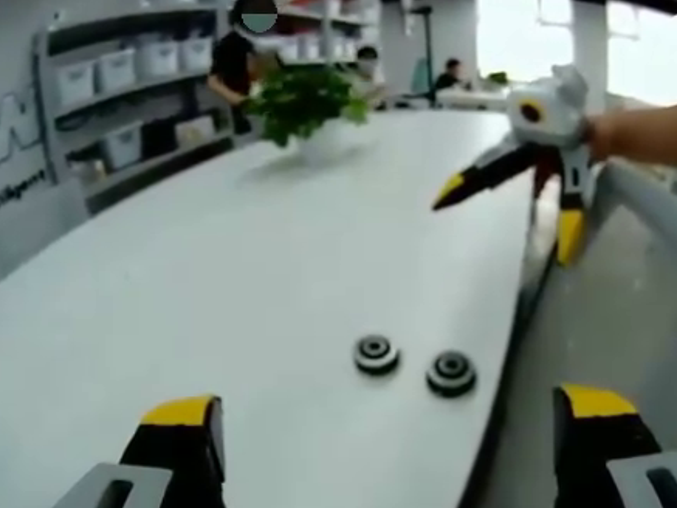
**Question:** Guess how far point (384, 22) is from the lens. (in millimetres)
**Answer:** 4146

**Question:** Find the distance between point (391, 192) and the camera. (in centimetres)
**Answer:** 66.6

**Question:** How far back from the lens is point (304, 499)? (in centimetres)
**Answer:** 19.6

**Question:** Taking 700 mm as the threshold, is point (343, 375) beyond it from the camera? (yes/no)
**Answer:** No

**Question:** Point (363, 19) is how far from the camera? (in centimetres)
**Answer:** 325.0

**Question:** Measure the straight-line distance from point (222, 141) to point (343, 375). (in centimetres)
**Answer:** 276.6

